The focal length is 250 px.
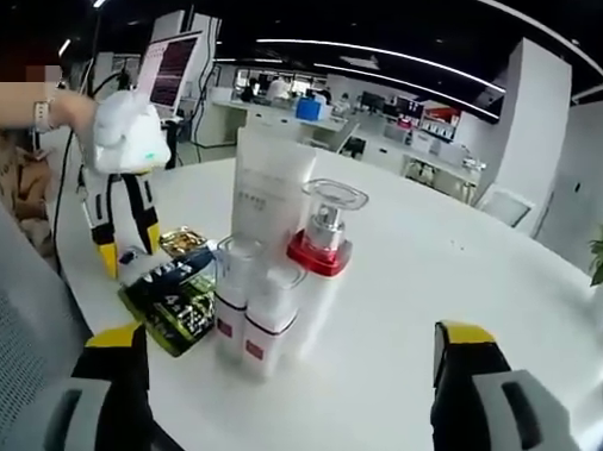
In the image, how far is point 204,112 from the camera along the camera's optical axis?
3.192 meters

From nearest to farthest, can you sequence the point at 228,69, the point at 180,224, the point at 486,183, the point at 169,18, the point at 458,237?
the point at 180,224
the point at 458,237
the point at 486,183
the point at 169,18
the point at 228,69

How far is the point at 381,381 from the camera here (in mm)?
202

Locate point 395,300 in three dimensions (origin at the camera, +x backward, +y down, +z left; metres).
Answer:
(-0.317, 0.103, -0.128)

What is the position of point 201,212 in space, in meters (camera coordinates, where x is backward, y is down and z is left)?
(-0.419, -0.022, 0.175)

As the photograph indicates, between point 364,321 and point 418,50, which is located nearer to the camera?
point 364,321

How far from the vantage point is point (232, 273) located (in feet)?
0.496

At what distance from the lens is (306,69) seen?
465.0cm

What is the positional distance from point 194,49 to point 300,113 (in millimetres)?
2573

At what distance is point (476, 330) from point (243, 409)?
173 millimetres

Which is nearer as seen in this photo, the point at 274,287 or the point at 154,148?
the point at 274,287

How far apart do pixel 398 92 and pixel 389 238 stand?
5.187 m

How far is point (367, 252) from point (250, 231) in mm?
287

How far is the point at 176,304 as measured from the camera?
0.755 ft

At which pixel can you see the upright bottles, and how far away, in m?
[269, 275], 0.142 m

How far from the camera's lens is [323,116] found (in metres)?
3.026

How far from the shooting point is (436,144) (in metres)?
2.608

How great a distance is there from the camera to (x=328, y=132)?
2.715m
